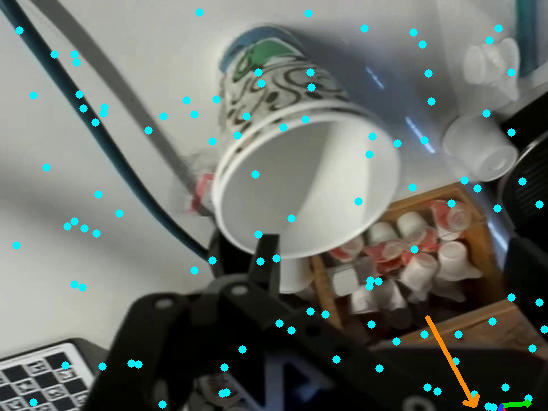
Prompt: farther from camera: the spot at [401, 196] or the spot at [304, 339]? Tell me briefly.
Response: Farther: the spot at [401, 196]

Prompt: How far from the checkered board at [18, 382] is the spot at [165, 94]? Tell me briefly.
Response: Approximately 14.0 inches.

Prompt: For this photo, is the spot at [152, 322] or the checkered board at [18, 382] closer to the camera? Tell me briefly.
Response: That's the spot at [152, 322].

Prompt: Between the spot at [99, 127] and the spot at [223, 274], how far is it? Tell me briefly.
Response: It comes to 5.4 inches.

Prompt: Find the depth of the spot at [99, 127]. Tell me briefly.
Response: Roughly 10.1 inches from the viewpoint.

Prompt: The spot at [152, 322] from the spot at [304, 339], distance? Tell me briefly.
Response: It's about 1.5 inches.

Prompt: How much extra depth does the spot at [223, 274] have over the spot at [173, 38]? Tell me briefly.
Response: Around 3.0 inches deeper.

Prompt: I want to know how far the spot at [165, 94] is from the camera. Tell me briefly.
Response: It's roughly 10.9 inches from the lens.

